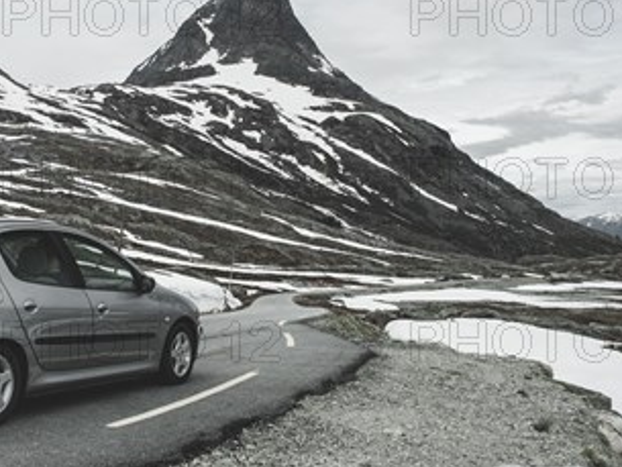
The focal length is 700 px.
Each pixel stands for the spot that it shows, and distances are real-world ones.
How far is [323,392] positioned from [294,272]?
67080mm

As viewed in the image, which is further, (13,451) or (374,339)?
(374,339)

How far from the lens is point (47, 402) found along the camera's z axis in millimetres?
8289

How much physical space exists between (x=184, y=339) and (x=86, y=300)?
2442mm

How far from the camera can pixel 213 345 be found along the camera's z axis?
15.5 m

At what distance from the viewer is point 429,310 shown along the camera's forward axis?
39.7m

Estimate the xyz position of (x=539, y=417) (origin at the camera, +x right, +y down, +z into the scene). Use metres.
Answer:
(3.30, 2.71, 11.01)

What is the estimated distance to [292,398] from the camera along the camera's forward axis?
10.1 m

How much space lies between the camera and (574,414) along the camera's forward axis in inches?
456

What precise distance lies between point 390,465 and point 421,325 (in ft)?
78.3

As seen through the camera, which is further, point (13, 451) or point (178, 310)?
point (178, 310)

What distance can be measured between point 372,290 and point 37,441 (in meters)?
60.7

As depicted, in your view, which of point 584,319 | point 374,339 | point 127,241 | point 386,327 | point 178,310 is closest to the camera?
point 178,310

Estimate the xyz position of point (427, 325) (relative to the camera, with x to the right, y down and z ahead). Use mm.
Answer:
(4867, 3970, 31412)

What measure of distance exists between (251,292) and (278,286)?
414 inches

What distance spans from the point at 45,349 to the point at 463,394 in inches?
291

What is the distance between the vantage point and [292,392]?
34.5ft

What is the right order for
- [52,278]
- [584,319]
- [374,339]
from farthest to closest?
1. [584,319]
2. [374,339]
3. [52,278]

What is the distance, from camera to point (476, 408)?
11.2 meters

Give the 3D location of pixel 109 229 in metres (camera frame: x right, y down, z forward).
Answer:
(-20.14, -0.36, 68.20)

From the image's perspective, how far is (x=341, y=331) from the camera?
21593 mm

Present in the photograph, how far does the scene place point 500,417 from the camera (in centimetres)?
1075

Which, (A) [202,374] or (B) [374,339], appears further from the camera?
(B) [374,339]
